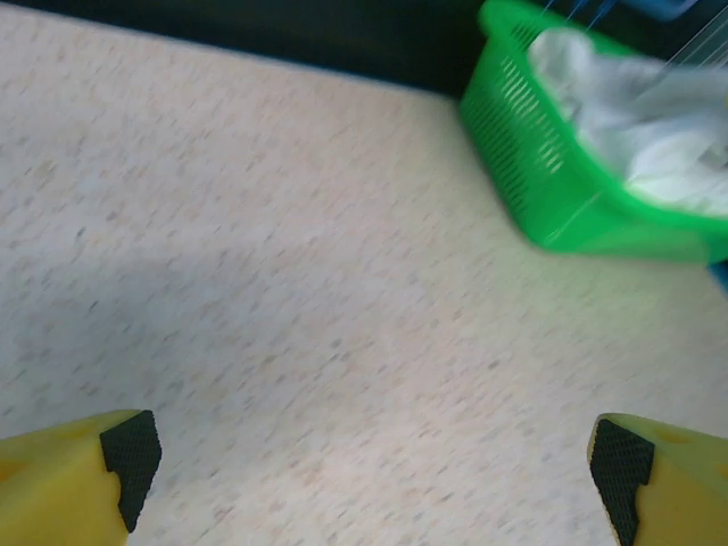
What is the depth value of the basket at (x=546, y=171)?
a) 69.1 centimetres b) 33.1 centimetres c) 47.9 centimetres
b
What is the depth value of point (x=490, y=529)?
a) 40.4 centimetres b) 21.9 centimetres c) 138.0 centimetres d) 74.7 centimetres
b
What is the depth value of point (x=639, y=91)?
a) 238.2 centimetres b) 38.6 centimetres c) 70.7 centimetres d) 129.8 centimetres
b
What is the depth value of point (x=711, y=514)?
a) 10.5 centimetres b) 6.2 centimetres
b
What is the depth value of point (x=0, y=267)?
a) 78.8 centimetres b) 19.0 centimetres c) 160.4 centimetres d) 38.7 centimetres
b
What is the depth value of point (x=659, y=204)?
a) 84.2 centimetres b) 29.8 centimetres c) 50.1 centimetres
b
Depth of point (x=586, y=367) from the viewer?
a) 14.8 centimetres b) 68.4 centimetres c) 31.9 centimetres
c
